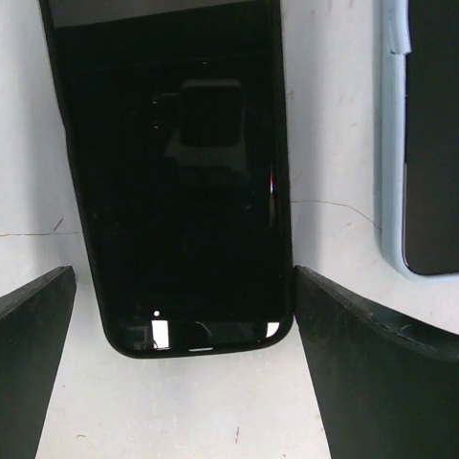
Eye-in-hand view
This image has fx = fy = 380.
[INFO] end effector approach offset of the phone at pixel column 172, row 96: 1.4 in
